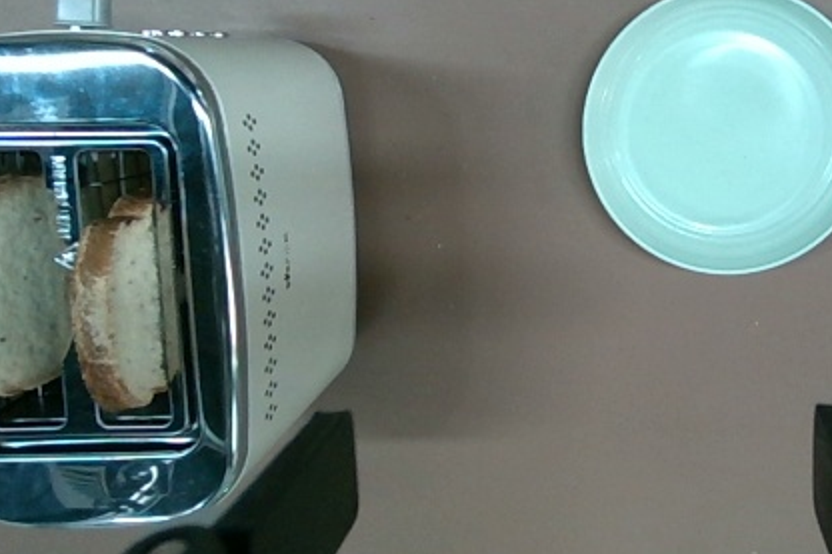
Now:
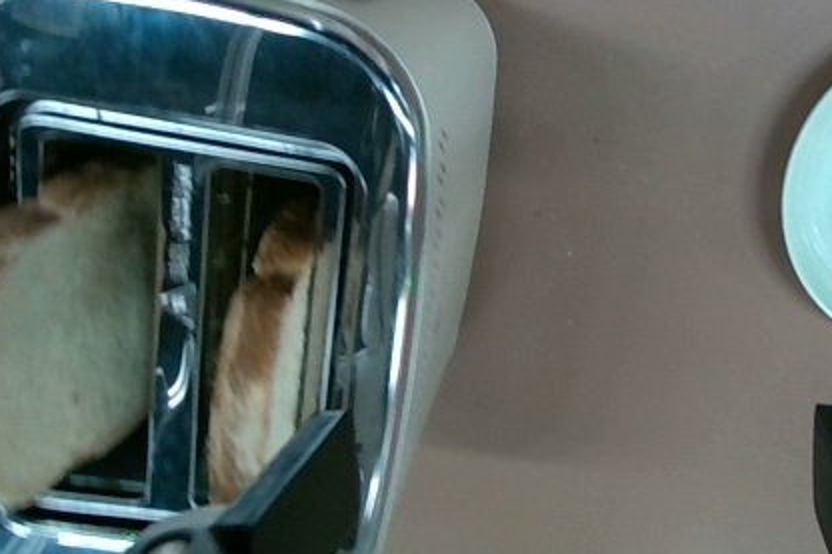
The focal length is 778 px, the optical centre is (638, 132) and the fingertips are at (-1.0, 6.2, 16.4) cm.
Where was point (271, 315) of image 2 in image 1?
[109, 233]
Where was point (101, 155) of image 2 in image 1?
[10, 168]
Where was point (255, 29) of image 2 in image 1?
[90, 54]
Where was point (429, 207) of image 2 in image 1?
[234, 163]
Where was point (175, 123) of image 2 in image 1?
[47, 129]
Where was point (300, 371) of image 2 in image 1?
[156, 289]
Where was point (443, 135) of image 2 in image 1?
[249, 118]
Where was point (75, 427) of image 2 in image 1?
[4, 363]
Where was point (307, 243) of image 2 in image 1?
[149, 199]
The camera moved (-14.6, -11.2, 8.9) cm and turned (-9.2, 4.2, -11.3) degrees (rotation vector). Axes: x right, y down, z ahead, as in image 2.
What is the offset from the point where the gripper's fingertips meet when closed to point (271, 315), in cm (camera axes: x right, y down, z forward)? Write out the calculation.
Match in image 1: (109, 233)
Lens distortion: small
With the camera's turn undone = (109, 233) rotated by (9.2, -4.2, 11.3) degrees = (22, -7)
Disparity in y = -7 − 315 = -322 px
Pixels from centre = -7 − 132 = -139 px
Depth = (focal length × move down − pixels from centre × move ahead) ÷ disparity = (778 × (-11.2) − (-139) × 8.9) ÷ (-322) = (-8713.6 − (-1237.1)) ÷ (-322) = -7476.5 ÷ (-322) = 23.2 cm
Right of the camera ≈ -11.1 cm
Down from the camera ≈ 5.5 cm
Offset = (right, down, depth) − fingertips = (-11.1, 5.5, 23.2) − (-1.0, 6.2, 16.4) = (-10.1, -0.7, 6.8) cm
Between the fingers? no
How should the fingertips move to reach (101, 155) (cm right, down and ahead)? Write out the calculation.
Match in image 1: (10, 168)
Lens distortion: small
With the camera's turn undone = (10, 168) rotated by (9.2, -4.2, 11.3) degrees = (-85, -99)
Disparity in y = -99 − 155 = -254 px
Pixels from centre = -99 − 132 = -231 px
Depth = (focal length × move down − pixels from centre × move ahead) ÷ disparity = (778 × (-11.2) − (-231) × 8.9) ÷ (-254) = (-8713.6 − (-2055.9)) ÷ (-254) = -6657.7 ÷ (-254) = 26.2 cm
Right of the camera ≈ -18.3 cm
Down from the camera ≈ 0.8 cm
Offset = (right, down, depth) − fingertips = (-18.3, 0.8, 26.2) − (-1.0, 6.2, 16.4) = (-17.3, -5.4, 9.8) cm
Between the fingers? no
